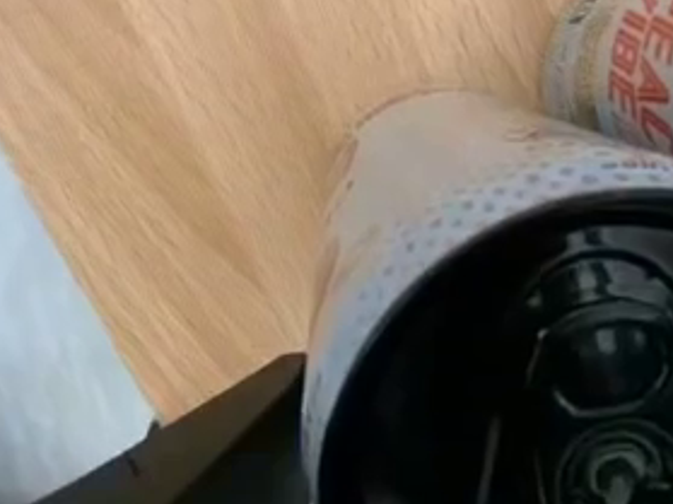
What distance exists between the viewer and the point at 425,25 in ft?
0.682

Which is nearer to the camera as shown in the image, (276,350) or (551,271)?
(551,271)

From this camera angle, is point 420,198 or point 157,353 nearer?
point 420,198

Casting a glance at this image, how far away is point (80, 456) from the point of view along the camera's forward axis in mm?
280

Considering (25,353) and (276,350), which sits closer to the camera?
(276,350)

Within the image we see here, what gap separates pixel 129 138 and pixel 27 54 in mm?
30

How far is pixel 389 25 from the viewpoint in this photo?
0.208 meters

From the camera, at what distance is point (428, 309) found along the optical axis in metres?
0.073

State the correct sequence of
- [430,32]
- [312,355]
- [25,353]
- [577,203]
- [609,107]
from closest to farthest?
1. [577,203]
2. [312,355]
3. [609,107]
4. [430,32]
5. [25,353]

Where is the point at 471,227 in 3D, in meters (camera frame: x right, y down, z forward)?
(0.013, -0.002, 0.071)

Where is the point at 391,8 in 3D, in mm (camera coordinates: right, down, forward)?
(15, -64, 207)

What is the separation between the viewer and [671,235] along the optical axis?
0.230ft

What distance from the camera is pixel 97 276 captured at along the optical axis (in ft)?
0.723

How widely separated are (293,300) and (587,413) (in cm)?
15.5

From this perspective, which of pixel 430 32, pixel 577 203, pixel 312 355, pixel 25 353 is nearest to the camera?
pixel 577 203

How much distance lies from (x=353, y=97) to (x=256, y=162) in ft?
0.102

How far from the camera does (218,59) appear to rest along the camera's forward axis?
20.9 cm

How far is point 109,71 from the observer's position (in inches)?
8.22

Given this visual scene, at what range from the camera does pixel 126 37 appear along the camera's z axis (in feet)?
0.679

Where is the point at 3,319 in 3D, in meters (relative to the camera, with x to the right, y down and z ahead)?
(-0.105, 0.022, 0.269)

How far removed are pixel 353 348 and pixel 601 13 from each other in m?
0.130

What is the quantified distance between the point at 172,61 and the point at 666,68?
12.7 cm

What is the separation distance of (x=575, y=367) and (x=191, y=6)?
0.534 feet
